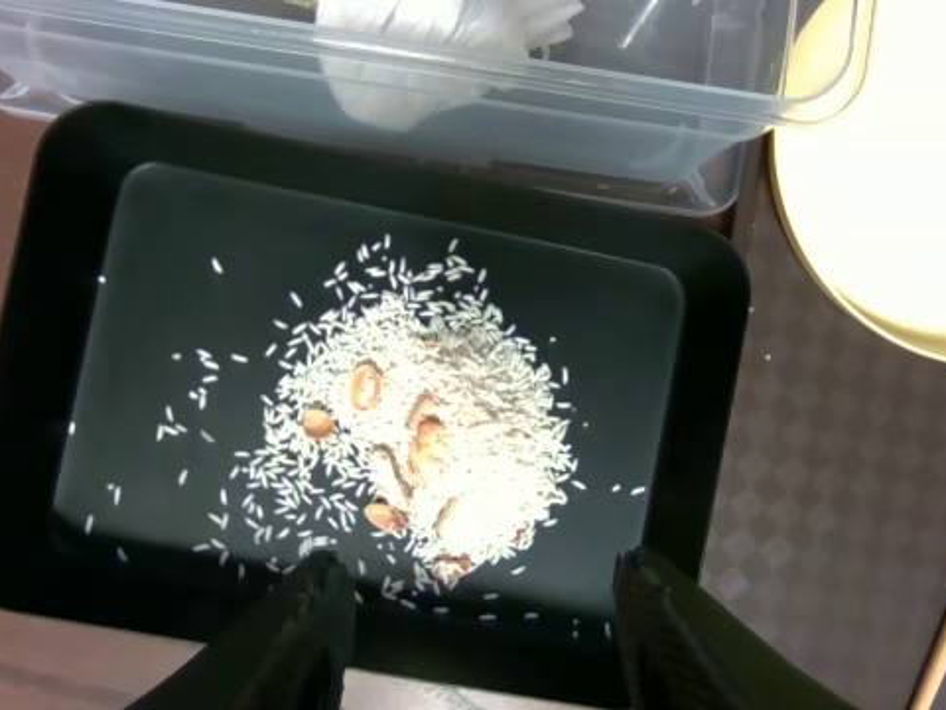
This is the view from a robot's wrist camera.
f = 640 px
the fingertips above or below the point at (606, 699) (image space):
above
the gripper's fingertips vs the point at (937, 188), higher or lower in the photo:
lower
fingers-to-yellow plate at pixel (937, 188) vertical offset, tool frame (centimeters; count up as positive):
1.4
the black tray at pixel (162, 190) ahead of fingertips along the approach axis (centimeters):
20.0
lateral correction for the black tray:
left
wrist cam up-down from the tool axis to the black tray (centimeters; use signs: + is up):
1.7
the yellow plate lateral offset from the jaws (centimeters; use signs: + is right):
20.9
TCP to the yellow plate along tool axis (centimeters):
22.1
